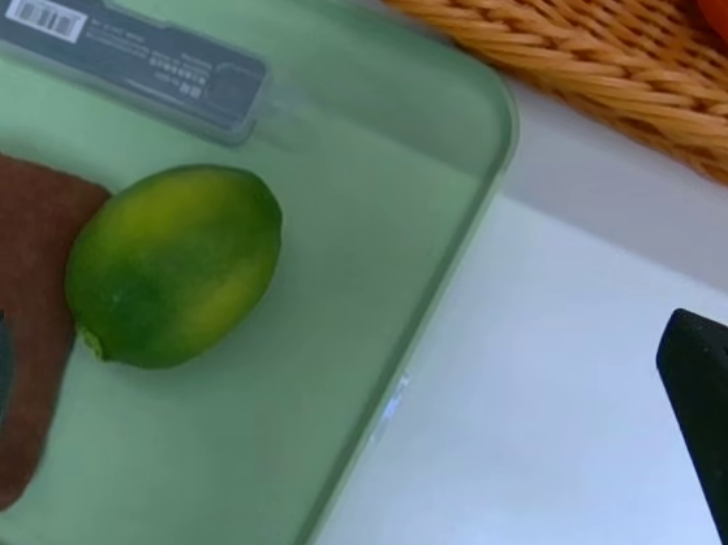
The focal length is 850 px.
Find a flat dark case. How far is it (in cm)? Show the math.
Position in the image: (130, 52)
Edges: (110, 90), (141, 14)
Apparent span = √((141 − 110)² + (90 − 14)²) = 82 px
True span ≈ 3.5 cm
Distance = focal length × true span / apparent span = 850 × 3.5 / 82 = 36.3 cm
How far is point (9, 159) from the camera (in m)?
0.304
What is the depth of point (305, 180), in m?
0.352
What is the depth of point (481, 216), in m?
0.341
